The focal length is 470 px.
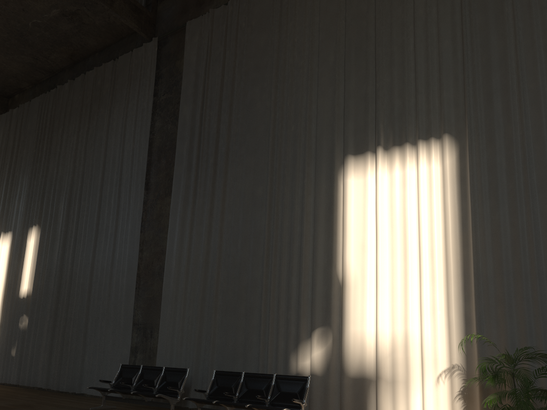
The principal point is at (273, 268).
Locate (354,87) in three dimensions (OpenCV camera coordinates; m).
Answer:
(1.39, -3.11, 8.06)

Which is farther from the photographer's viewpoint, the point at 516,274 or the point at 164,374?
the point at 164,374

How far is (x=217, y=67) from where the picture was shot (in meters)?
10.1

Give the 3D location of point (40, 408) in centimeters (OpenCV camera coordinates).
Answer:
(-421, 253, 850)

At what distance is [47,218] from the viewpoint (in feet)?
42.5

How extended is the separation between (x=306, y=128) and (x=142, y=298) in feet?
16.8

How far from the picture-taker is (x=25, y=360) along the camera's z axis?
12.3 meters

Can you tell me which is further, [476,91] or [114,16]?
[114,16]

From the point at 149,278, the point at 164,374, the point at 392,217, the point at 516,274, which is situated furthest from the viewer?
the point at 149,278

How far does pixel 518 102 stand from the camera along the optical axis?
21.3 feet

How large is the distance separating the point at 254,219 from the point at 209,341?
2473 millimetres

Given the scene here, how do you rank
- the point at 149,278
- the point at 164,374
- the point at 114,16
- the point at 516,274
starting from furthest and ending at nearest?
the point at 114,16 → the point at 149,278 → the point at 164,374 → the point at 516,274

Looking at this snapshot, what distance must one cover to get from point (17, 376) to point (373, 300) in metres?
10.00

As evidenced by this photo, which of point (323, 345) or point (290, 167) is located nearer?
point (323, 345)

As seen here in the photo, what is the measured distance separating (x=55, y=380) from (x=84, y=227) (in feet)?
12.6

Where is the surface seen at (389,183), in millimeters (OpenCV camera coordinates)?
(1833, -1334, 7407)

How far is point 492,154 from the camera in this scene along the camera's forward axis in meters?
6.58

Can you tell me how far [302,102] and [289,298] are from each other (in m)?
3.64

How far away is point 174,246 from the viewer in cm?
985

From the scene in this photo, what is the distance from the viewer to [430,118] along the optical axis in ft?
23.5

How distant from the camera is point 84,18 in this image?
11975mm

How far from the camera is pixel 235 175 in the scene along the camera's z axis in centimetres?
927

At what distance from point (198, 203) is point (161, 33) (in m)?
5.16
